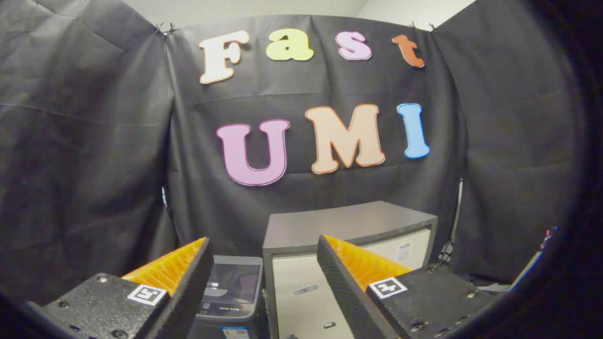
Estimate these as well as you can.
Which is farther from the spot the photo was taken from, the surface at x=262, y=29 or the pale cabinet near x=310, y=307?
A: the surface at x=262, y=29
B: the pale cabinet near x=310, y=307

A

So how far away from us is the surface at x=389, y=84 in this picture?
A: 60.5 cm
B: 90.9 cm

B

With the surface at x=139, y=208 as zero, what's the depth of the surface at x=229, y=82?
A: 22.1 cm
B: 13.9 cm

A

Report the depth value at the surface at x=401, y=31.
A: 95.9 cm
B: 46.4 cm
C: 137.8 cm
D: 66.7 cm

A

